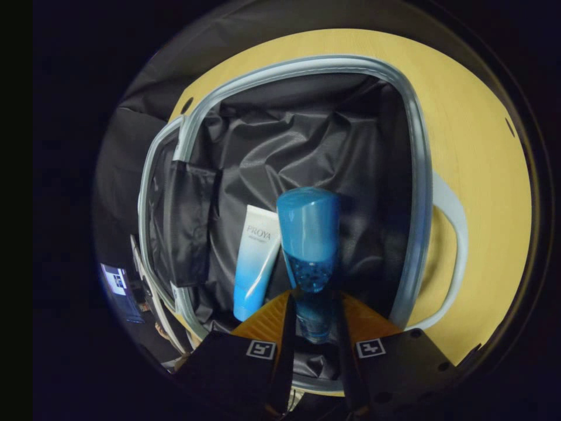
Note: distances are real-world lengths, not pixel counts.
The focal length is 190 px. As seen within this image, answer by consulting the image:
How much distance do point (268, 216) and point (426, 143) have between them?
0.163 metres

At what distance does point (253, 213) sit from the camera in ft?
0.676

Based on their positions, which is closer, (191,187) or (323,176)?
(323,176)

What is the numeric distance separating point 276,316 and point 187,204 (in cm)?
18.3

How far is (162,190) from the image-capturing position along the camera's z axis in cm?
32.2

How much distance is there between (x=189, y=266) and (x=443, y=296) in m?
0.313

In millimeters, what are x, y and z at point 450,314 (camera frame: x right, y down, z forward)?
(192, 143, 112)

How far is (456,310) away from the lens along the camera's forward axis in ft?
0.355

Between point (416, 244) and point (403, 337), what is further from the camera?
point (416, 244)

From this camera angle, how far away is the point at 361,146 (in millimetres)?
144

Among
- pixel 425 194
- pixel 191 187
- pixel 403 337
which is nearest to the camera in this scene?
pixel 403 337

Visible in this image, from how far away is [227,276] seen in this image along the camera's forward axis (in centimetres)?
23.3

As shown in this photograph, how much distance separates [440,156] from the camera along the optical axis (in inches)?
4.91

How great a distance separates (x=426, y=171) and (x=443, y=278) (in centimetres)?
14.2

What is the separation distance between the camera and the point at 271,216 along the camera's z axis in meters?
0.196

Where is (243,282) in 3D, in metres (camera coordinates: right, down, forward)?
(-0.046, 0.096, 0.202)

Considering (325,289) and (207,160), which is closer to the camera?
(325,289)

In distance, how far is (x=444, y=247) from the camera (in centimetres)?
12.6

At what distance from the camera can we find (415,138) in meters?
0.081

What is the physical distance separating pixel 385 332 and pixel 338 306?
0.147 ft

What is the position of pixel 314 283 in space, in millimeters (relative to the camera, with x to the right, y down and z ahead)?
(22, 58, 119)

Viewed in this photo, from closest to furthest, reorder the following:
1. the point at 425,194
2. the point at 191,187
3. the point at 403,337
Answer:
1. the point at 403,337
2. the point at 425,194
3. the point at 191,187

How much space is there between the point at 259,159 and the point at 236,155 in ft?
0.130
